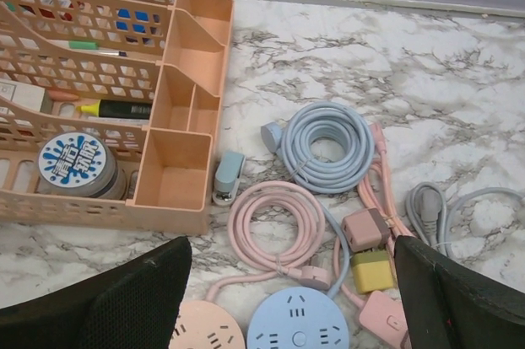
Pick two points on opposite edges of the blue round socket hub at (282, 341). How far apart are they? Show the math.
Actual span ~ 10.6 cm
Edge pixels: (247, 341), (349, 341)
Apparent span = 349 - 247 = 102 px
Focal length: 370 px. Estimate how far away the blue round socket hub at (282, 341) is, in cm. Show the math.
Depth = focal length * actual span / apparent span = 370 * 10.6 / 102 = 38.5 cm
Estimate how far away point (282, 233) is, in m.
0.444
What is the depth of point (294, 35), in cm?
55.5
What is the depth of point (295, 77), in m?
0.529
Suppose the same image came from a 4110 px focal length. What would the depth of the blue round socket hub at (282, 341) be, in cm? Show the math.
Depth = focal length * actual span / apparent span = 4110 * 10.6 / 102 = 427.1 cm
